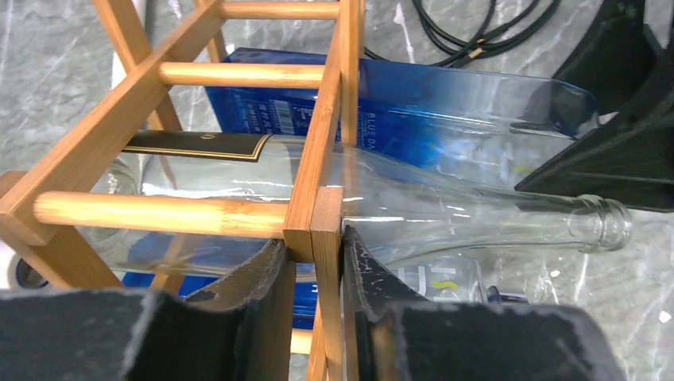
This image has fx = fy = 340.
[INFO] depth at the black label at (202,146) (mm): 174
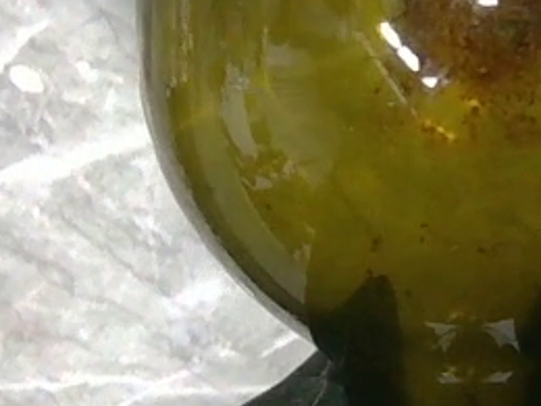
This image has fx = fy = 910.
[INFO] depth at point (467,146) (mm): 83
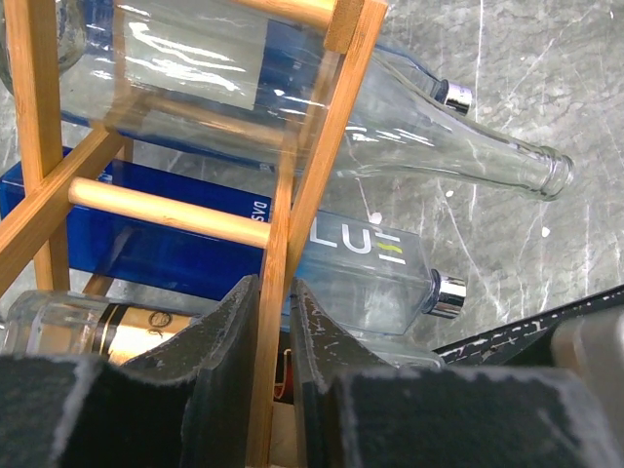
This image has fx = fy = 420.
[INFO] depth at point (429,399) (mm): 33
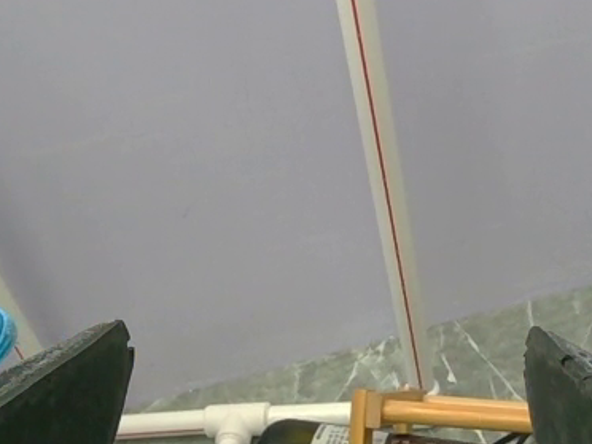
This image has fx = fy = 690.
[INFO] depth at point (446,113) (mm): 681
